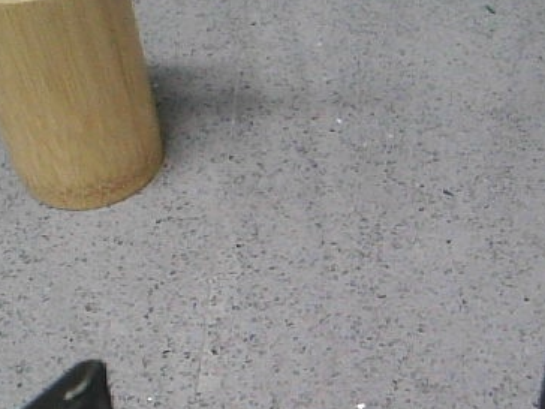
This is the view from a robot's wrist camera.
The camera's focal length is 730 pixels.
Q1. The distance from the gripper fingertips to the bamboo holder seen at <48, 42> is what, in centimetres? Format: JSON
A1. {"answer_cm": 24}

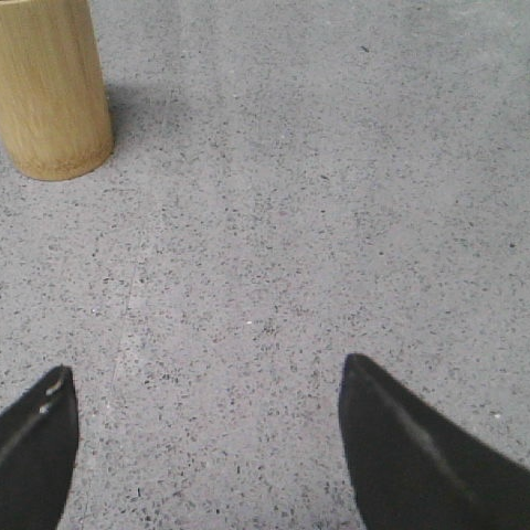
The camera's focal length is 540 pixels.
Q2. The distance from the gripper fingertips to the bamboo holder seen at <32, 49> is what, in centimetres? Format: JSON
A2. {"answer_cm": 26}

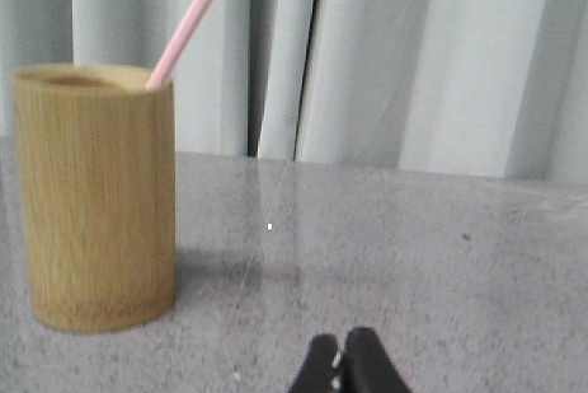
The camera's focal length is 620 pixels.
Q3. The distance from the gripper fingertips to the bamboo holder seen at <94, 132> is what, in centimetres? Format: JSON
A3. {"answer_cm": 23}

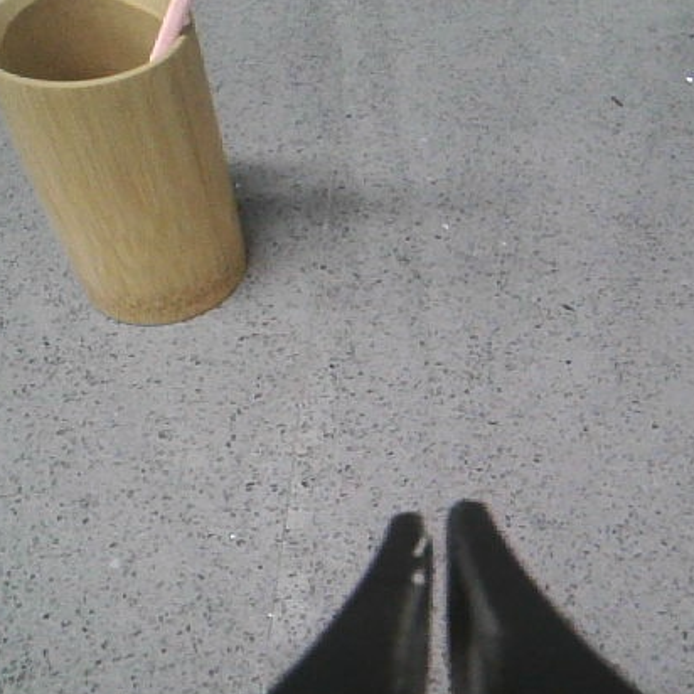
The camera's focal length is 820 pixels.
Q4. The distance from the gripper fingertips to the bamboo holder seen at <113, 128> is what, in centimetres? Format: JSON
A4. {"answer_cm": 24}

